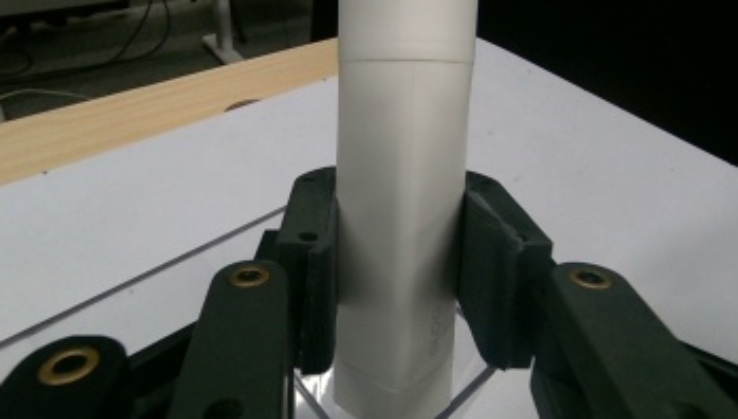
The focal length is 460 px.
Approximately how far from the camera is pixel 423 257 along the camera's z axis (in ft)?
0.304

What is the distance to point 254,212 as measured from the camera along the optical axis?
0.252 m

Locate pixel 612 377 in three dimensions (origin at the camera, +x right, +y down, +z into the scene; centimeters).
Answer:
(2.7, 1.9, 5.2)

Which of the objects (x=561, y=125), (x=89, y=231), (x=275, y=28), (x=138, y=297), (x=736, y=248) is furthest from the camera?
(x=275, y=28)

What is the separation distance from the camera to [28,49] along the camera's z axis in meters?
1.507

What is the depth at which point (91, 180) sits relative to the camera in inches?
10.08

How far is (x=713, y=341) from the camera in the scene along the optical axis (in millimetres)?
229

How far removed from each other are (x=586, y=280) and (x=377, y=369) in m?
0.045

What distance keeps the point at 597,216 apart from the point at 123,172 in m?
0.287

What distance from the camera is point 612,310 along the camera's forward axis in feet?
0.206

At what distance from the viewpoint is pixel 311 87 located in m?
0.350

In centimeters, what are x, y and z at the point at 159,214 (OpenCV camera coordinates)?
(-11.2, 0.3, 24.4)

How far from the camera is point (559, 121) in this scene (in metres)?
0.363

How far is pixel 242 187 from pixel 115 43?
1.678 m

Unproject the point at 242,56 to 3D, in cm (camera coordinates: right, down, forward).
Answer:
(-45.9, -55.5, 164.6)

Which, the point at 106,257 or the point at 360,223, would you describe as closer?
the point at 360,223

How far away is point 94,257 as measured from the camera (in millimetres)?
220

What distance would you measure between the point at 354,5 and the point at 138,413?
0.254ft

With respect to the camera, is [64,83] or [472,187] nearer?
[472,187]

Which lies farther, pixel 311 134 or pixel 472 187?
pixel 311 134

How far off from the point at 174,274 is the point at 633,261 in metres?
0.248

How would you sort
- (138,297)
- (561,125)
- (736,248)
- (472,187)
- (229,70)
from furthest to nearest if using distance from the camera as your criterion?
(229,70), (561,125), (736,248), (138,297), (472,187)

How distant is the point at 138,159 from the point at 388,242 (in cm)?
23.3
